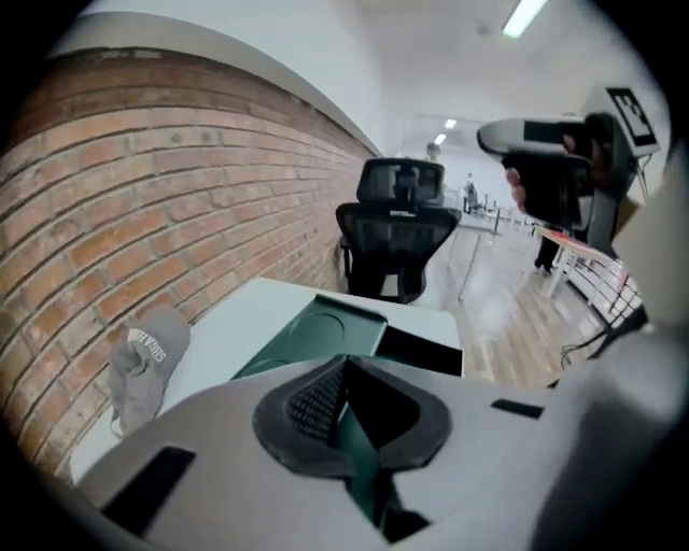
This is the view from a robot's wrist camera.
A straight line from the box seen at [322, 334] to pixel [398, 193] would be 20.3 inches long.
The distance of pixel [333, 197] from pixel [210, 166] is about 31.8 inches.
From the viewpoint of this photo, pixel [398, 193] is 20.1 inches away.
The z-distance from the camera to the box seen at [322, 334] is 9.2 inches.
The distance between the lens and pixel [333, 197] is 40.5 inches.
In camera coordinates, pixel [210, 166] has a depth of 12.2 inches.
The distance between the camera and pixel [443, 254] comes out to 94.2 inches.
